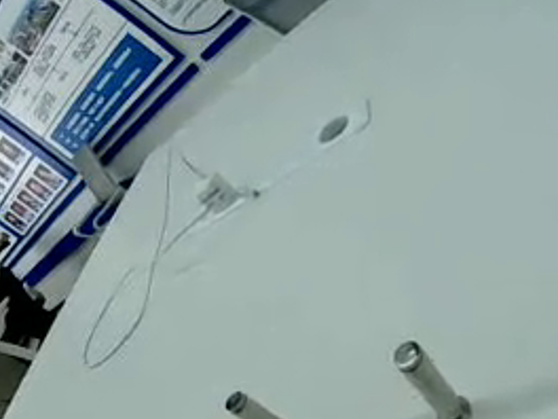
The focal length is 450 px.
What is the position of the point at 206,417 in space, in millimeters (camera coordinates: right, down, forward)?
(-47, 151, 297)

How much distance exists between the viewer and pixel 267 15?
52.06 inches

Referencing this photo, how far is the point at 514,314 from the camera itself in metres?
0.196

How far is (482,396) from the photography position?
178 millimetres

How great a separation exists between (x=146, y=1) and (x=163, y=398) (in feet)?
7.131

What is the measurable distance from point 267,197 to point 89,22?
216.1 cm

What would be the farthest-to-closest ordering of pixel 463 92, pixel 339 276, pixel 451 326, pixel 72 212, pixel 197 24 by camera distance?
pixel 72 212 > pixel 197 24 > pixel 463 92 > pixel 339 276 > pixel 451 326

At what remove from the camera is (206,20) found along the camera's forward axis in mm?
2122

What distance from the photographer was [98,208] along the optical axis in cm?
307.0

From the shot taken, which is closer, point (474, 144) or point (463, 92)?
point (474, 144)

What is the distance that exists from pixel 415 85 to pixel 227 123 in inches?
19.45

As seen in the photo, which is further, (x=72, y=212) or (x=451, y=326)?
(x=72, y=212)

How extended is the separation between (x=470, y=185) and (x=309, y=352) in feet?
0.504

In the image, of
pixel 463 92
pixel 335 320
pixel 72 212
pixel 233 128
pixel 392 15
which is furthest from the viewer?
pixel 72 212

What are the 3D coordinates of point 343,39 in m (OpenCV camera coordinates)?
(0.118, -0.270, 0.677)

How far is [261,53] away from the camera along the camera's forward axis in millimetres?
2233

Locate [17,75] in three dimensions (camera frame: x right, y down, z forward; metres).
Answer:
(-1.557, -0.913, 2.363)

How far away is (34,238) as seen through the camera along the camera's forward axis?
134.77 inches

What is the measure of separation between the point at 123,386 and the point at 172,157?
67.5 centimetres

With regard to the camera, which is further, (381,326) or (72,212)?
(72,212)

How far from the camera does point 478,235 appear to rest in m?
0.247

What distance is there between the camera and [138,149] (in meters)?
2.711

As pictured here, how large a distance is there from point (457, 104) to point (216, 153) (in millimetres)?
491
